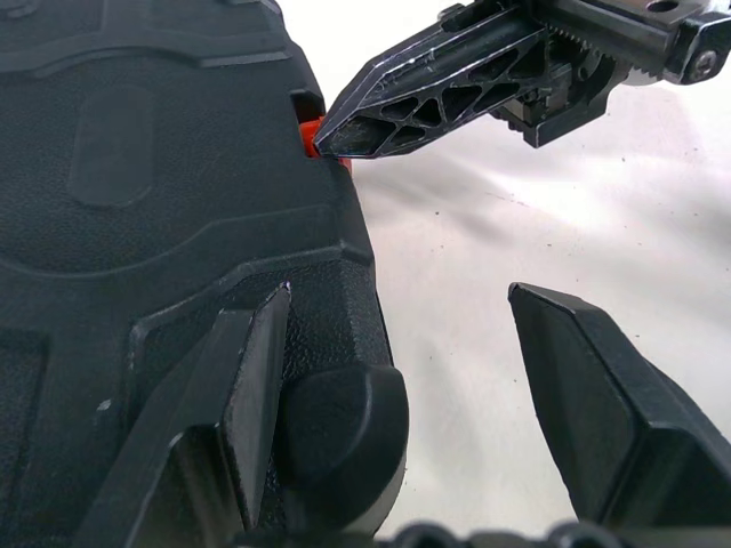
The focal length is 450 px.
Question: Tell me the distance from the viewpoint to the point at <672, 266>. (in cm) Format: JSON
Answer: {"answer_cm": 19.1}

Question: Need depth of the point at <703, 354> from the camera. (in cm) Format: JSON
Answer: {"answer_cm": 16.7}

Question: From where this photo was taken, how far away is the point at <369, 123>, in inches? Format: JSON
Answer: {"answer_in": 5.6}

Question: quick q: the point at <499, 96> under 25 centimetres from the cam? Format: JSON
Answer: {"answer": true}

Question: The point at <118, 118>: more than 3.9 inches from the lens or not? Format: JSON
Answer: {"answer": true}

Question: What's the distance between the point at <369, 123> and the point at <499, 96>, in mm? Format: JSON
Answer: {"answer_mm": 44}

